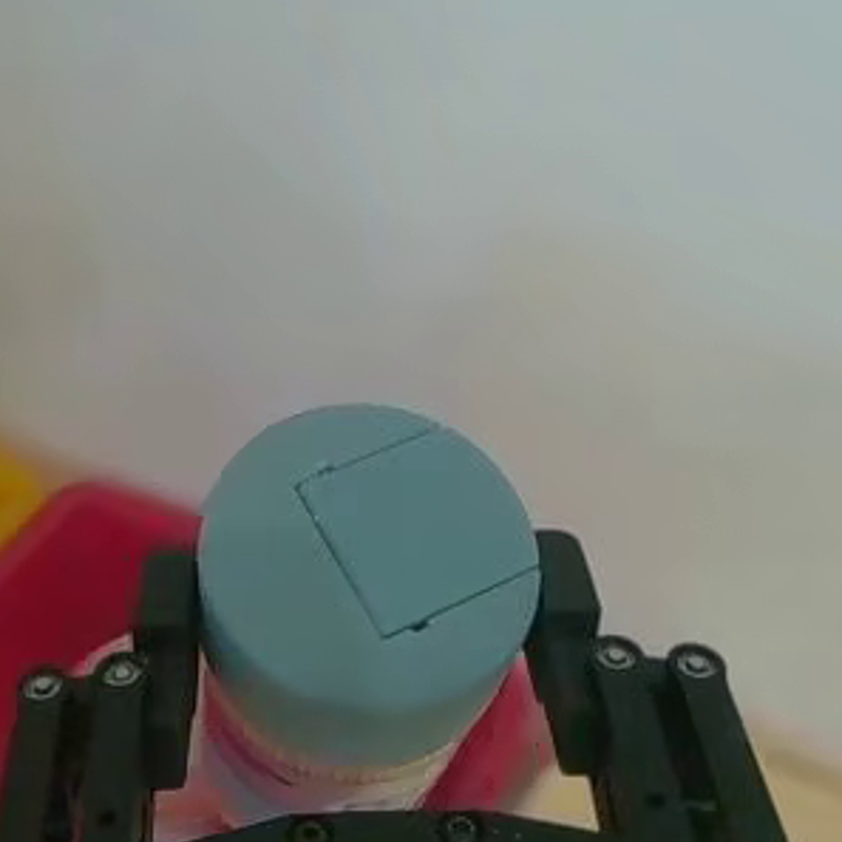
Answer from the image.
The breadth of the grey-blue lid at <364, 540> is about 45 mm.
